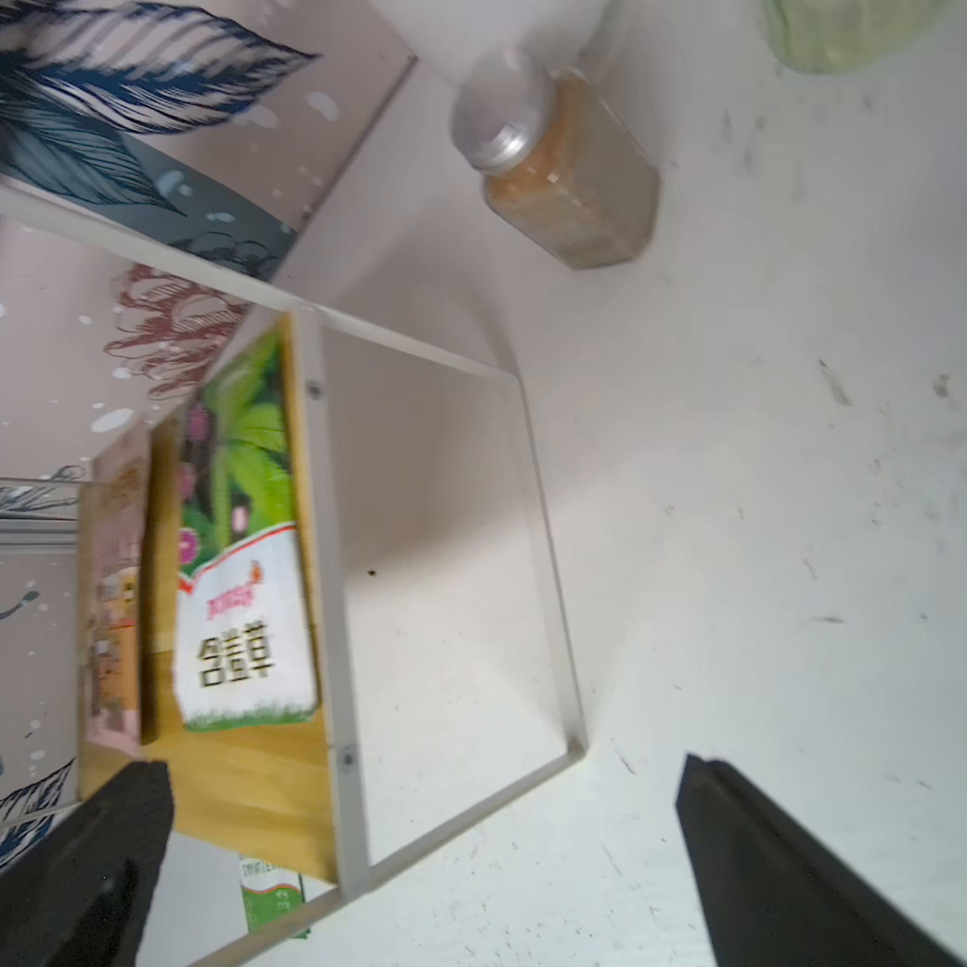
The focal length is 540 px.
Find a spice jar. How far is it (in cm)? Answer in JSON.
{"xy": [572, 183], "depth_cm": 23.3}
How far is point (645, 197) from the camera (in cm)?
27.5
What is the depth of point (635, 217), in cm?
27.1
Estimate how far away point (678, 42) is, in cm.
28.5
